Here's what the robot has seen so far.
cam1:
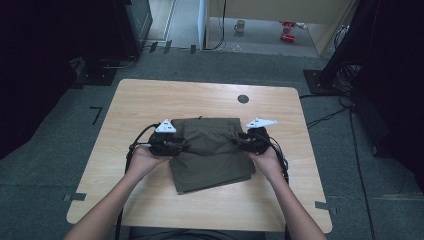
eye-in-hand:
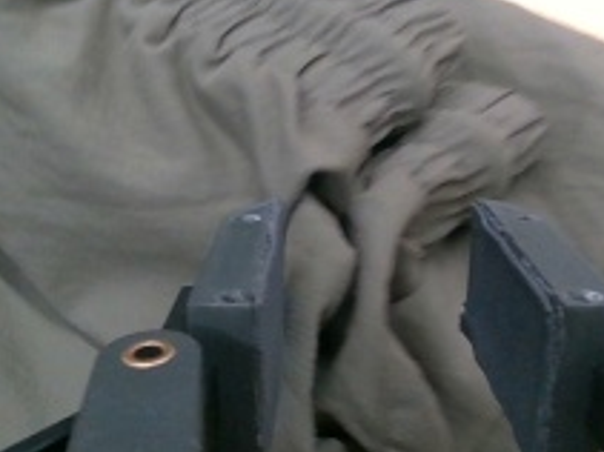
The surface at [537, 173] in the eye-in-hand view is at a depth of 158 millimeters.
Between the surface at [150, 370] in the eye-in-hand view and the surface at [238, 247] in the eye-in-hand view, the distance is 23 millimeters.
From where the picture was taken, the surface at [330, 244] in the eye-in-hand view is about 119 millimeters away.
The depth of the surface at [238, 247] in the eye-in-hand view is 83 millimeters.
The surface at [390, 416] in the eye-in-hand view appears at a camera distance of 109 millimeters.
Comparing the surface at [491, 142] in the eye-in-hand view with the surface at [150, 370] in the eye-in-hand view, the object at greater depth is the surface at [491, 142] in the eye-in-hand view.
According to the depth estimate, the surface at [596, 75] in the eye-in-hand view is 164 millimeters from the camera.
